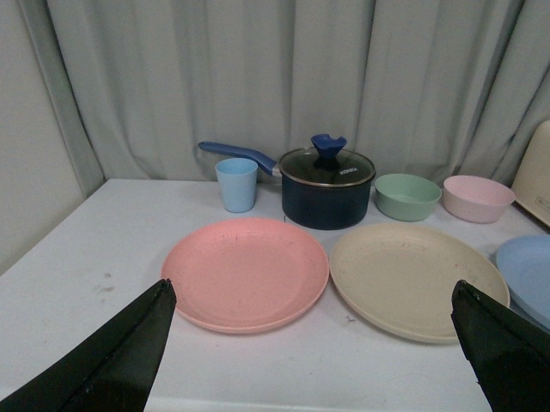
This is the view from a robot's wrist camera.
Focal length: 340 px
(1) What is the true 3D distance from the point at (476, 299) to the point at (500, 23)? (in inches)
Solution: Estimated: 24.7in.
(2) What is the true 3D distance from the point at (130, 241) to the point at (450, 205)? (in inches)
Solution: Estimated: 22.6in.
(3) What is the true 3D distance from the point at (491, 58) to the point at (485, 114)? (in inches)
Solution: Estimated: 3.8in.
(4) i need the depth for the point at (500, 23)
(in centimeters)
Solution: Maybe 53.6cm.
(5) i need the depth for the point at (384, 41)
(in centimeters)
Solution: Roughly 54.7cm.
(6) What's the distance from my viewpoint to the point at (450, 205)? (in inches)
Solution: 24.9in from the camera.
